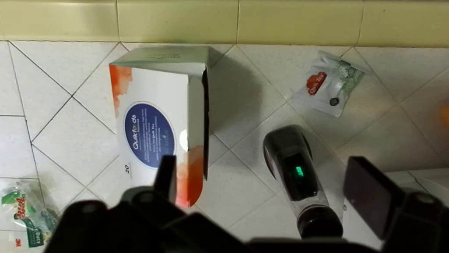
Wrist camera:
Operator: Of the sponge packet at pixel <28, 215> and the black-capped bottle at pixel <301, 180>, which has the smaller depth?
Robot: black-capped bottle
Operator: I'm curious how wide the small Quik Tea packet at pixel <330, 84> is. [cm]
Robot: 6.6
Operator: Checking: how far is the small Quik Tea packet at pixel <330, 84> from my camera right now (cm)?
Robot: 42.7
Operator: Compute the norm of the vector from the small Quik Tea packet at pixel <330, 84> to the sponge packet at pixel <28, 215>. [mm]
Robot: 495
